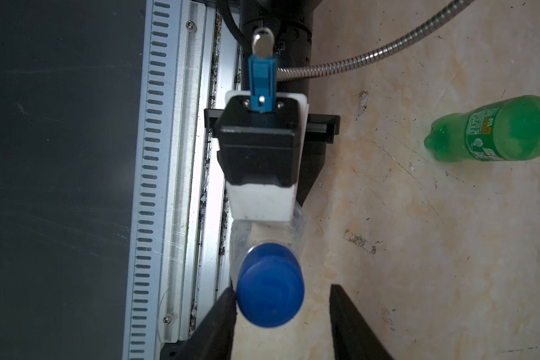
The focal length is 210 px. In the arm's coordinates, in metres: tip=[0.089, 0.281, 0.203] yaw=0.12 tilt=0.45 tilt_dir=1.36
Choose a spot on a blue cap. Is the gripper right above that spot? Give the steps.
Blue cap: at (270, 289)
Where the gripper would land: (285, 301)
Gap right in the picture ≈ -0.007 m
Gap up in the picture ≈ 0.008 m
Picture right, in the arm's axes = (cos(yaw), sin(yaw)) = (cos(0.12), sin(0.12)) = (0.993, 0.120)
Picture up, in the arm's axes = (-sin(yaw), cos(yaw)) = (-0.120, 0.993)
Move = gap right × picture right + gap up × picture up = -0.007 × (0.993, 0.120) + 0.008 × (-0.120, 0.993) = (-0.008, 0.007) m
Goal = tip + move = (0.089, 0.281) + (-0.008, 0.007) = (0.081, 0.288) m
Distance to move = √((-0.008)² + 0.007²) = 0.011 m
Lined up (within 0.02 m)? 0.011 < 0.02, so yes
